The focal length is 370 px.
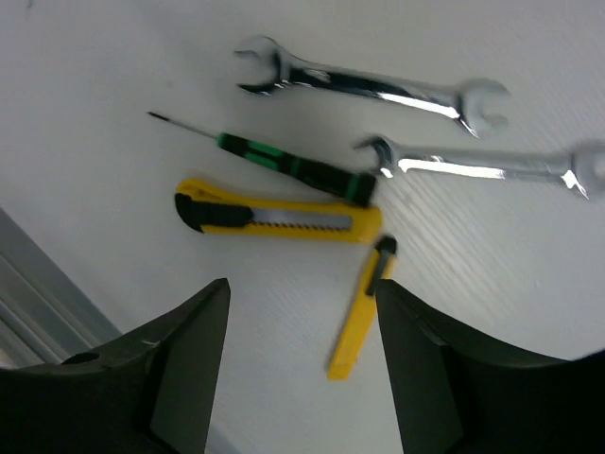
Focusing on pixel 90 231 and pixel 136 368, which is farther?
pixel 90 231

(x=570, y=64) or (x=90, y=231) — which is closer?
(x=570, y=64)

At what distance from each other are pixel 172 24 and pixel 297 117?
0.303 feet

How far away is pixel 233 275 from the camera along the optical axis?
24.6cm

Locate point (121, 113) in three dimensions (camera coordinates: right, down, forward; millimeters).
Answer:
(-117, -73, 232)

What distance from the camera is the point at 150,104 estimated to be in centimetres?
22.9

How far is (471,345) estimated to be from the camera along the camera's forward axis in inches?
3.15

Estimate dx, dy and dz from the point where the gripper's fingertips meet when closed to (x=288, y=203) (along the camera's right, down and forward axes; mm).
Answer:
(-9, -39, 80)

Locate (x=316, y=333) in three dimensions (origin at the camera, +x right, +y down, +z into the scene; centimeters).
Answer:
(0.6, 6.9, 24.9)

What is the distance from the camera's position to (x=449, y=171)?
22.2 centimetres

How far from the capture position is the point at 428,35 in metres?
0.209

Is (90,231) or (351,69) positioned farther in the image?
(90,231)

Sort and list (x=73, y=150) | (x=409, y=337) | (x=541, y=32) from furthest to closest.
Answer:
(x=73, y=150), (x=541, y=32), (x=409, y=337)

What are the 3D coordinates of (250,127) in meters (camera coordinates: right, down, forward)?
(-0.034, -0.062, 0.226)

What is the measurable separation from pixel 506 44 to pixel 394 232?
0.123 m

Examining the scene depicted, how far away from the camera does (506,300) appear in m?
0.234

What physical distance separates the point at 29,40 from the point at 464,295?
315 mm

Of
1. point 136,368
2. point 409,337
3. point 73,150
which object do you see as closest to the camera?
point 136,368

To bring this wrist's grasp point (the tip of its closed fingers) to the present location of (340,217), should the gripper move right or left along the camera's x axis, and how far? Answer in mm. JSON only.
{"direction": "right", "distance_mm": 22}

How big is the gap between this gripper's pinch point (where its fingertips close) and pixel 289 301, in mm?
101

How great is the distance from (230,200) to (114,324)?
0.420ft

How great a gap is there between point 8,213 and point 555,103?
35.6 centimetres

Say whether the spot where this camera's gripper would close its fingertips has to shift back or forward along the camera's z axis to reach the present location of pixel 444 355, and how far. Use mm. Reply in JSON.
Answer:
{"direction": "back", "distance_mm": 72}

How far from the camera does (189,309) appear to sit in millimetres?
109

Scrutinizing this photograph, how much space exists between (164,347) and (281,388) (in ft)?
0.646

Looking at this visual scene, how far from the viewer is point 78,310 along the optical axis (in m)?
0.274

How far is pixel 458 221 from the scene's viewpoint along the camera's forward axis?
0.227 metres
